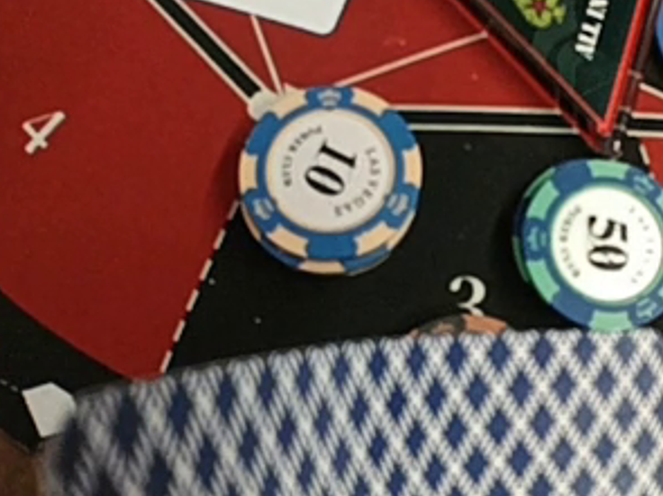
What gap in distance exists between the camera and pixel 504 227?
0.567 feet

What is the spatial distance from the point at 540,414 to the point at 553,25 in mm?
145

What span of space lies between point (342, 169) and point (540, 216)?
4.5 centimetres

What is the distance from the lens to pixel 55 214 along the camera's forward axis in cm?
17.9

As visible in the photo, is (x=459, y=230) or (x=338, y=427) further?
(x=459, y=230)

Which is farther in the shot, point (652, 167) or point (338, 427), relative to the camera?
point (652, 167)

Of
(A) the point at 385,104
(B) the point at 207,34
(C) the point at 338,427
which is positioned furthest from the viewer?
(B) the point at 207,34

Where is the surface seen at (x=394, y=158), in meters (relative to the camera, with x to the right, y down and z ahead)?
(0.014, -0.020, 0.164)

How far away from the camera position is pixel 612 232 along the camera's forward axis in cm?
16.1

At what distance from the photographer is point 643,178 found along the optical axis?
16.4 centimetres

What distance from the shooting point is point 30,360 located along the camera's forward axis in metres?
0.172

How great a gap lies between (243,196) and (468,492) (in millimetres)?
116

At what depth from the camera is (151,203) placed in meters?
0.178

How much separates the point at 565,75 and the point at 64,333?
136 mm

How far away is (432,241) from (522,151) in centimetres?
3.2

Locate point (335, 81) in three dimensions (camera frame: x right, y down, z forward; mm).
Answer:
(1, -41, 183)

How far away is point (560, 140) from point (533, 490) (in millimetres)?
133

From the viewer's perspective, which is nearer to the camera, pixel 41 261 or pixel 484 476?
pixel 484 476

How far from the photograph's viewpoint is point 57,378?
17.0 cm

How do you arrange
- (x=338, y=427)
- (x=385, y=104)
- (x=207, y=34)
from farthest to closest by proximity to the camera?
(x=207, y=34)
(x=385, y=104)
(x=338, y=427)

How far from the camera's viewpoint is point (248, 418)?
0.048 meters

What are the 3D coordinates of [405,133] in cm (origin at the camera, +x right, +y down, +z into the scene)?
(1.6, -2.5, 16.5)

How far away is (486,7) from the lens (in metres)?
0.182
